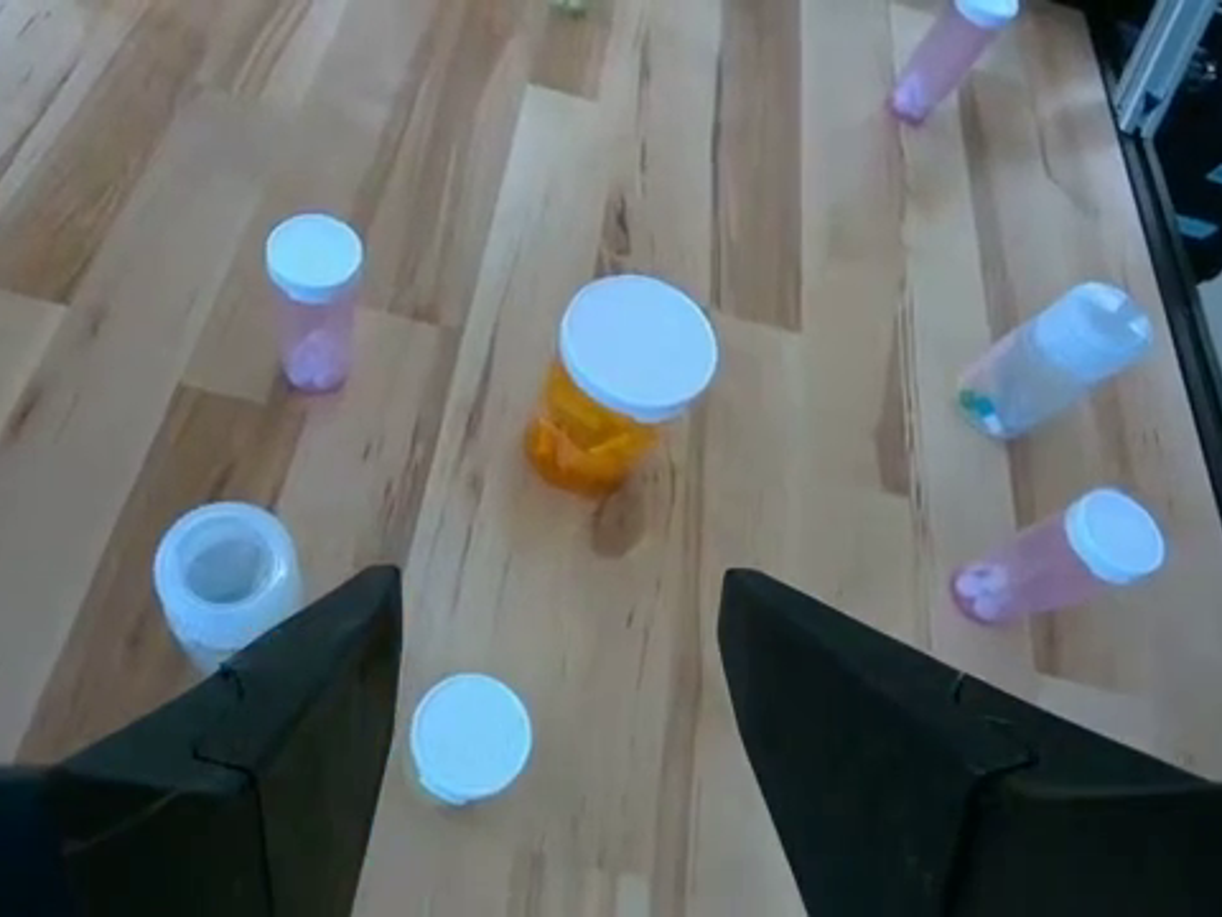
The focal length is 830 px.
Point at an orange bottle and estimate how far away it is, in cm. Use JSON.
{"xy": [635, 365], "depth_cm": 22.7}
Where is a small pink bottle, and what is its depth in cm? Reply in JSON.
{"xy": [1093, 548], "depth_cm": 23.6}
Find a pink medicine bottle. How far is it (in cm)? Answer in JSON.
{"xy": [311, 245], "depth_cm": 23.1}
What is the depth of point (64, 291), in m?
0.28
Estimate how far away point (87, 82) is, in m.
0.32
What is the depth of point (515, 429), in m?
0.29
